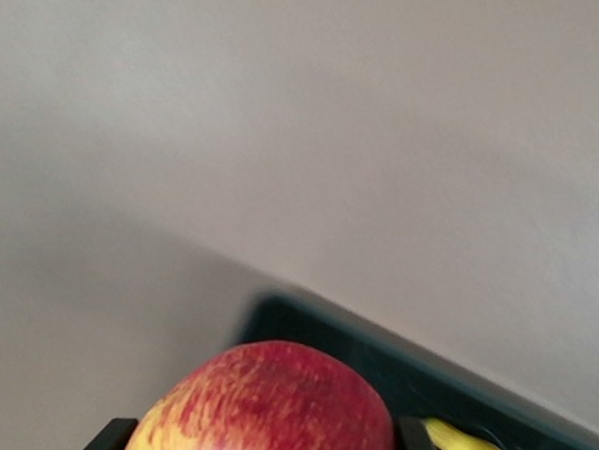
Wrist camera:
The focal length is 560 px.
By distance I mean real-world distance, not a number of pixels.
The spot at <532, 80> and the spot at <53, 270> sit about 376 millimeters from each other.
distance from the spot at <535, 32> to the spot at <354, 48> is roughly 123 millimeters
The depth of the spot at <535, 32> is 381 millimeters.
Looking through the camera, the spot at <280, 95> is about 403 millimeters away.
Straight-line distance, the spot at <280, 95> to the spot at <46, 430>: 317 millimeters.
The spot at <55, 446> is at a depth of 429 millimeters.
